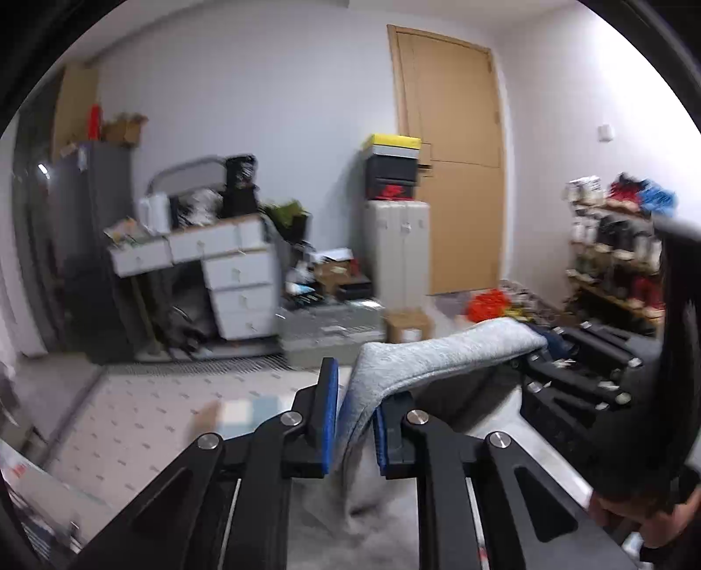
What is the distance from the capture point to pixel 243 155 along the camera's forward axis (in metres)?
1.118

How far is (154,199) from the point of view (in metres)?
1.055

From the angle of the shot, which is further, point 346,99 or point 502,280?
point 502,280

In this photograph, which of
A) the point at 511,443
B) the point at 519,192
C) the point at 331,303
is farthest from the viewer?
the point at 519,192

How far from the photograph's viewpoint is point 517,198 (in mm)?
1712

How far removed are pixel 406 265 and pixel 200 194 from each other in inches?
47.73

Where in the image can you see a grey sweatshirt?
(438, 351)

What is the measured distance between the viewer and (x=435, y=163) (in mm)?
1642

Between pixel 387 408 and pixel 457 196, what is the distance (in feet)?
6.534

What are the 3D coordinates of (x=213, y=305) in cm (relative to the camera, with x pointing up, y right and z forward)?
(-3.2, -72.3, 133.0)

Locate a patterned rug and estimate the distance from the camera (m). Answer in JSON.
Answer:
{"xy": [144, 421], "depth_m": 0.816}

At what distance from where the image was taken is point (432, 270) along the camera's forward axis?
6.271ft

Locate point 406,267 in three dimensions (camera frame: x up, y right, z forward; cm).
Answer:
(16.3, 30.1, 136.5)

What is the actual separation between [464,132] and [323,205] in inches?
46.82

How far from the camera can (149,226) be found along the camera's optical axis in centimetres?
112.4

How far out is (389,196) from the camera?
1359 millimetres

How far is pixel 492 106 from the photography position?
1.510m

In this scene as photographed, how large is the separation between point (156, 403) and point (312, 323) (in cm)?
83.1

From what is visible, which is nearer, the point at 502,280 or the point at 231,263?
the point at 231,263
